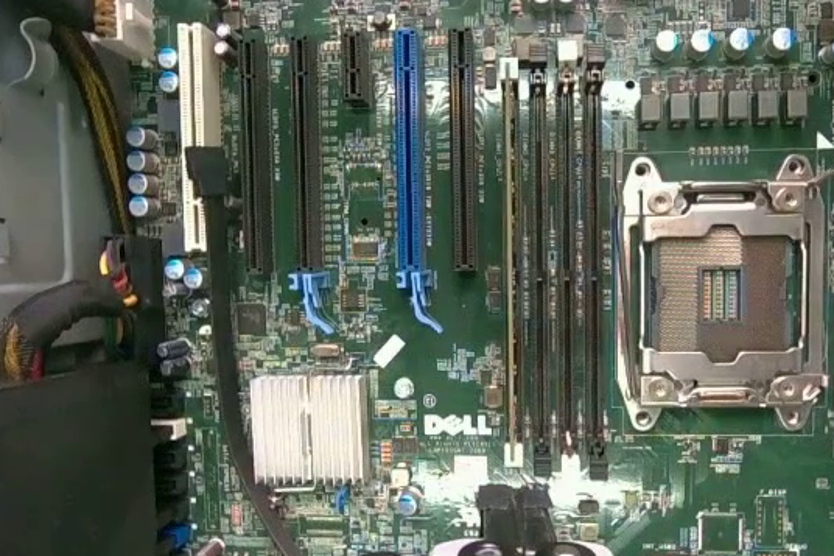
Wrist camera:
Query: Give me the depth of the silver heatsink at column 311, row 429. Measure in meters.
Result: Depth: 0.235 m.
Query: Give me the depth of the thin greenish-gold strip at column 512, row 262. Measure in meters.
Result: Depth: 0.234 m.
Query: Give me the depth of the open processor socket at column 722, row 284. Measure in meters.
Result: Depth: 0.228 m.
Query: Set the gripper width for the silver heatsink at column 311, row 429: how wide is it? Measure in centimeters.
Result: About 4.6 cm, judging by the image.
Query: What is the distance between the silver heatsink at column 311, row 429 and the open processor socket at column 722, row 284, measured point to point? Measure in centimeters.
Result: Roughly 16.5 cm in a straight line.
